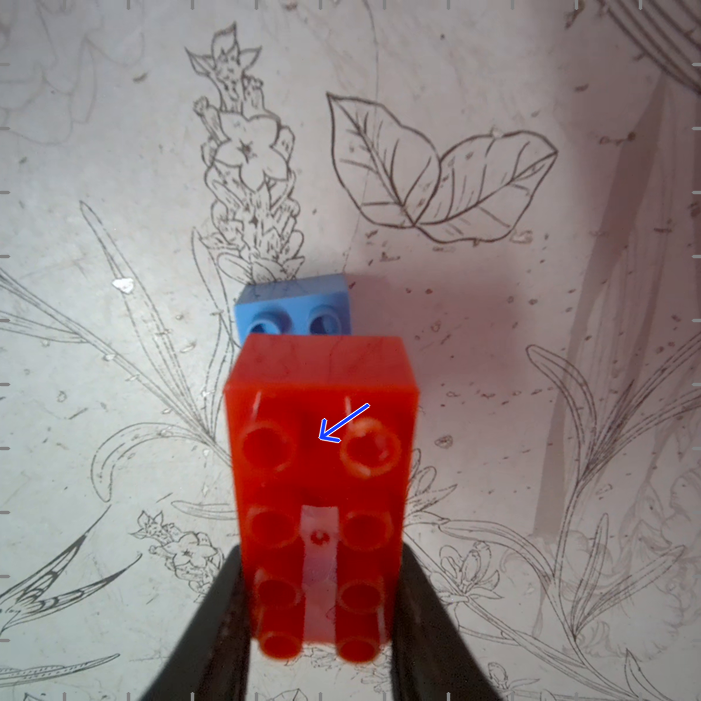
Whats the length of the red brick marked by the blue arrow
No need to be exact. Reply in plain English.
I'd put the red brick marked by the blue arrow at 60 mm.
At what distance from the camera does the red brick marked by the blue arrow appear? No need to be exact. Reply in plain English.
Depth: 66 mm.
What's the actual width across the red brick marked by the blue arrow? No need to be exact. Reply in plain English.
That'd be about 30 mm.
